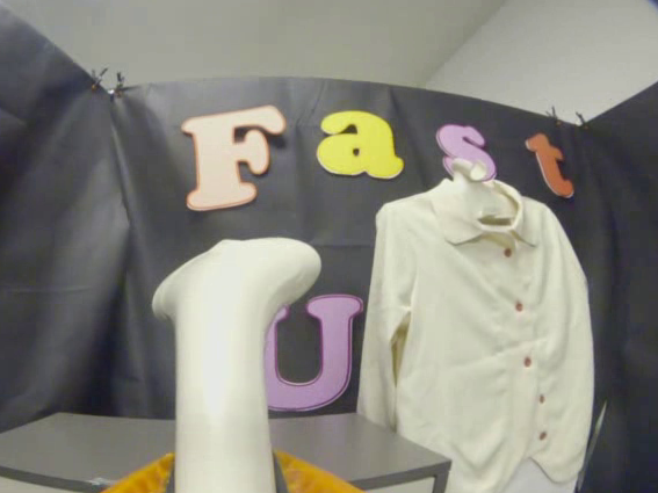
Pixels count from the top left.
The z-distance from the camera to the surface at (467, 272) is 0.556 m.
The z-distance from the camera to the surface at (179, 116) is 0.939 m.
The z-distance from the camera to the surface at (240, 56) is 2.162 m.
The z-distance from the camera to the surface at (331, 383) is 0.775 m.
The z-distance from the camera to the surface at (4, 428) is 0.351 m.
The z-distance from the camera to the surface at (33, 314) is 0.484 m.
